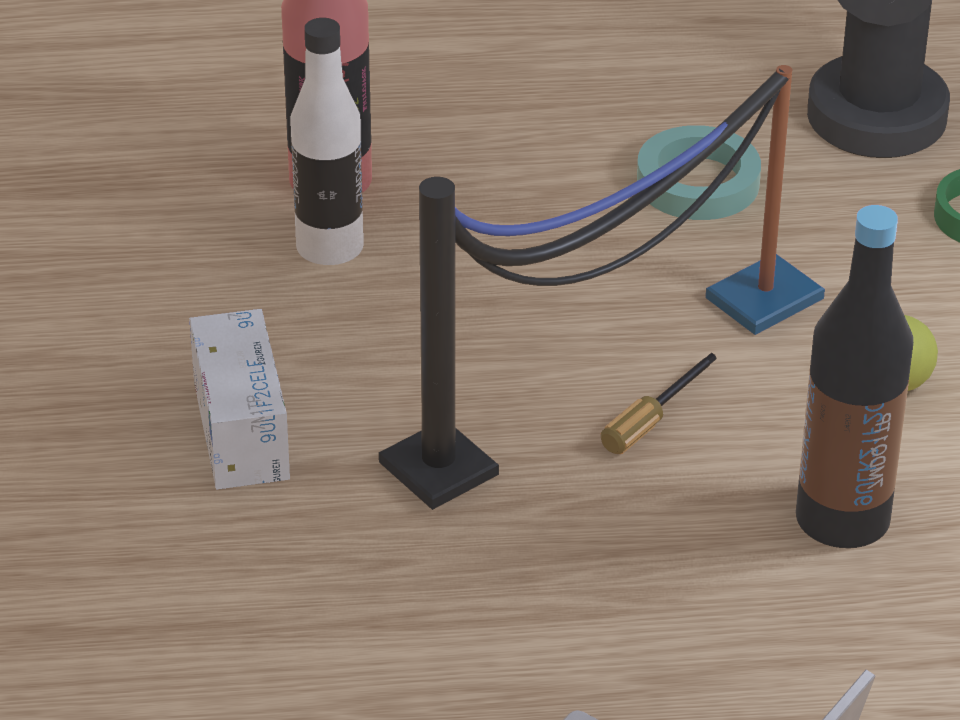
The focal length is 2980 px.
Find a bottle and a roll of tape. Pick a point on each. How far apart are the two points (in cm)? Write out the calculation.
Bottle: at (856, 397), depth ~ 225.6 cm
Roll of tape: at (684, 194), depth ~ 267.0 cm
Gap across the image ~ 20.4 cm
Depth gap = 267.0 - 225.6 = 41.4 cm
Distance = sqrt(gap across the image**2 + depth gap**2) = sqrt(20.4**2 + 41.4**2) = 46.2 cm
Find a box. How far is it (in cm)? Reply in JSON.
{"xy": [239, 399], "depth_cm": 238.0}
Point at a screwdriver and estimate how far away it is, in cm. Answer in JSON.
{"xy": [645, 413], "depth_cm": 244.4}
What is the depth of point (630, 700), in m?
2.232
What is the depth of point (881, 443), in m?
2.291
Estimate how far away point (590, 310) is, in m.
2.582
